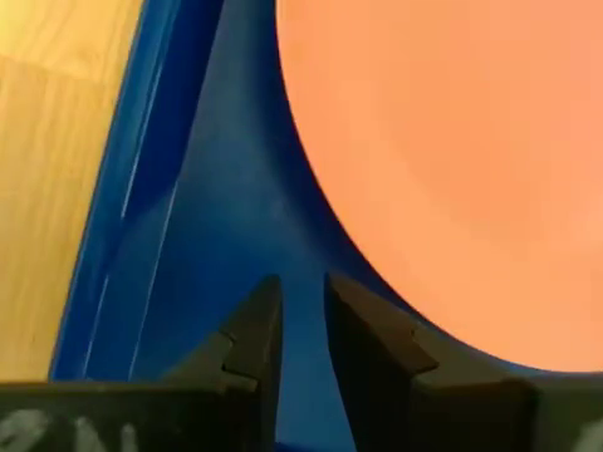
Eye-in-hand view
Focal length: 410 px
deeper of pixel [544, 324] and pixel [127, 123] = pixel [544, 324]
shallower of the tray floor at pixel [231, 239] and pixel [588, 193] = tray floor at pixel [231, 239]
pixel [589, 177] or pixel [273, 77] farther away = pixel [589, 177]
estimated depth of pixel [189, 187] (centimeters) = 14.0
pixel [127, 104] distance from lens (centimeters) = 11.9
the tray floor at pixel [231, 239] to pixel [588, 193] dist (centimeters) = 16.1
